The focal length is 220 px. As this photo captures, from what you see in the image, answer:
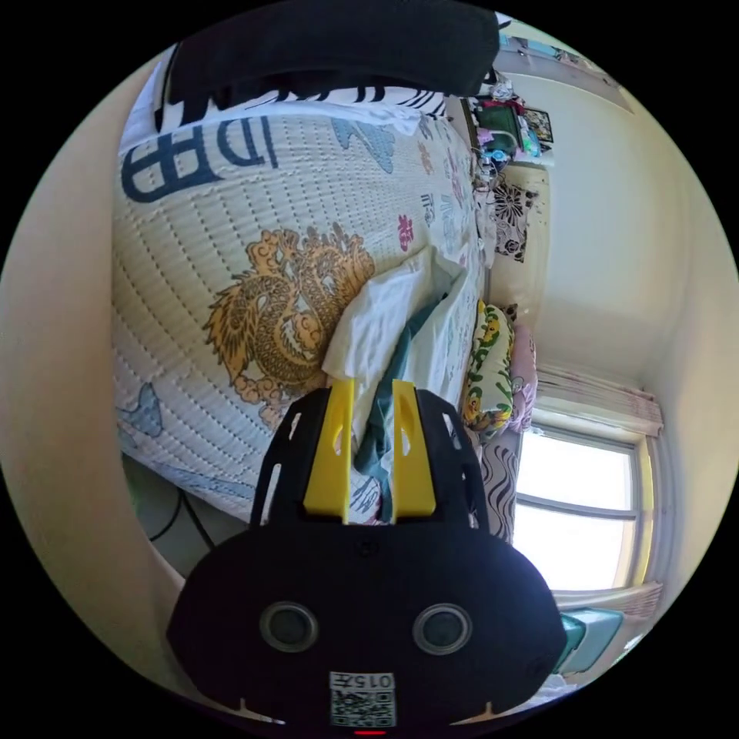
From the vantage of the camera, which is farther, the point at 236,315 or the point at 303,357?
the point at 303,357

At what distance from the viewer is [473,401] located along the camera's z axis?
4.369 feet

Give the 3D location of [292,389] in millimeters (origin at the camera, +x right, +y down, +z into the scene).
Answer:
(-57, 9, 144)

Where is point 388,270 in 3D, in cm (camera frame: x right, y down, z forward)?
(1.4, -11.7, 22.2)

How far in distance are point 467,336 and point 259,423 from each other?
1053mm

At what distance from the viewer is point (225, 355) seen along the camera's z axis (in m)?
0.098

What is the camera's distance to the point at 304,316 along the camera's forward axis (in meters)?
0.140

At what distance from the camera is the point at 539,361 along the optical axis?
2.091 meters

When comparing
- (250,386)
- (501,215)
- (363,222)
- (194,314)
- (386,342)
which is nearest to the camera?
(194,314)

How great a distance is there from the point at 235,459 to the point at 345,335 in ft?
0.396

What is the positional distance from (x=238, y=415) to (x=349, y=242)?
155mm

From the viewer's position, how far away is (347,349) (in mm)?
175

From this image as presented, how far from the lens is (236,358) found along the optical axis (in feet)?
0.340

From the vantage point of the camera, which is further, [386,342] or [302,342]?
[386,342]

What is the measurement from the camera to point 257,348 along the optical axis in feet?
0.372

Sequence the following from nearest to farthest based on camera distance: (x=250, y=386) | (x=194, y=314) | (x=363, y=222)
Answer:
(x=194, y=314) < (x=250, y=386) < (x=363, y=222)

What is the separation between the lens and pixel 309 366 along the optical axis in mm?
154

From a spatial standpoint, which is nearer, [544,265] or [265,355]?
[265,355]

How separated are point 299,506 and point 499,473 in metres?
1.527

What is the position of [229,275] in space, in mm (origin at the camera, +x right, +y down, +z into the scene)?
(-74, -52, 89)

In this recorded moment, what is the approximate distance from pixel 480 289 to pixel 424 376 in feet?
5.050

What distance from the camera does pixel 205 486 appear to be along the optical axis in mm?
111

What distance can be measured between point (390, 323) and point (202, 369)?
19.4 centimetres
